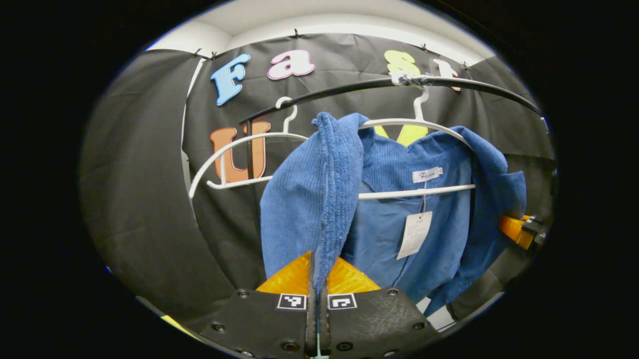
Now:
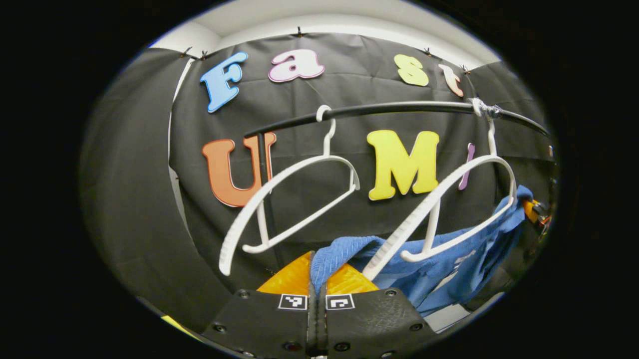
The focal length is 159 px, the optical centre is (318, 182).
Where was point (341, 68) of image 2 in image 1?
[331, 65]
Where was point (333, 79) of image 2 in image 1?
[323, 75]
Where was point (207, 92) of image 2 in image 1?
[216, 88]
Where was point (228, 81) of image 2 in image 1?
[234, 79]
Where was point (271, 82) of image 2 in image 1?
[269, 79]
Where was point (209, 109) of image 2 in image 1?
[218, 103]
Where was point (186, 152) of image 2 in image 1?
[197, 138]
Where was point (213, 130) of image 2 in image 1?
[220, 120]
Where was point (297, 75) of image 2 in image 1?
[291, 73]
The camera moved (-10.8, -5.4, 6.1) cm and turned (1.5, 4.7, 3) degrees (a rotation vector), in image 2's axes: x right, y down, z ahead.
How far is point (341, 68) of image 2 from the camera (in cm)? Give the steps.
Match in image 1: (331, 65)
Lens distortion: too large to triangulate
Depth ≈ 47.8 cm
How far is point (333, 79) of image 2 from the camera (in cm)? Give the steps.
Match in image 1: (323, 75)
Lens distortion: too large to triangulate
Depth ≈ 48.4 cm
